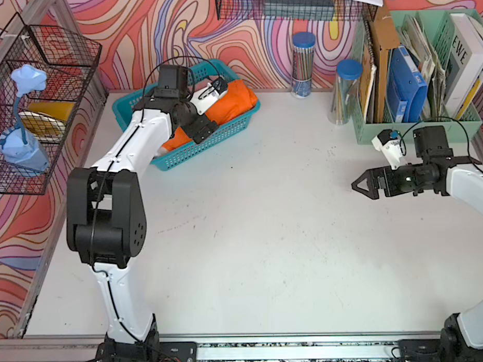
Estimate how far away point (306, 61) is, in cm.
111.2
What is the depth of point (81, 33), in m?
1.08
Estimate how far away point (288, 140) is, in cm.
110.2
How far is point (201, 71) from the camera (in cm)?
117.8
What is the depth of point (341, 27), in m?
1.10
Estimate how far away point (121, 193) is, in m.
0.51
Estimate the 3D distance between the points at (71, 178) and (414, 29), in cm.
89.0
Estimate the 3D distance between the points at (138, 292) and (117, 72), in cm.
78.0
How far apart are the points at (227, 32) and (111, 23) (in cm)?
32.5
